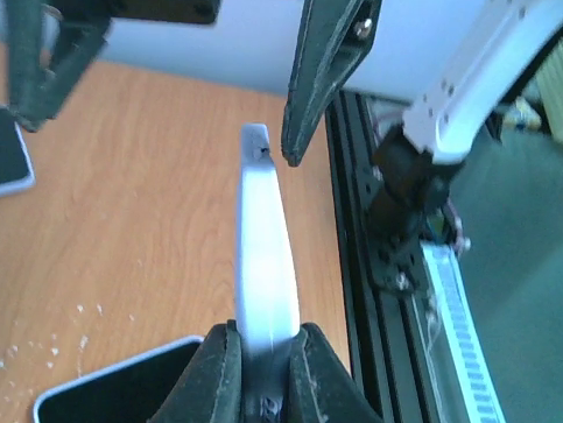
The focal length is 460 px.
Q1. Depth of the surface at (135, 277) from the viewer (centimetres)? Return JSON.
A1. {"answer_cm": 46.6}

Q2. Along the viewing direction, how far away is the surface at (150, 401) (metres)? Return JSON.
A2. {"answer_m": 0.386}

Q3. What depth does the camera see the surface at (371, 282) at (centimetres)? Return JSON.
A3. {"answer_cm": 53.3}

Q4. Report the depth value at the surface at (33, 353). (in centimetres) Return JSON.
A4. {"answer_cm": 39.2}

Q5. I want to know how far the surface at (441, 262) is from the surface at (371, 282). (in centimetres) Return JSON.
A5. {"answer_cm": 11.1}

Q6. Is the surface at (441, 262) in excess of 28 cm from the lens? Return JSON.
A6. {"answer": true}

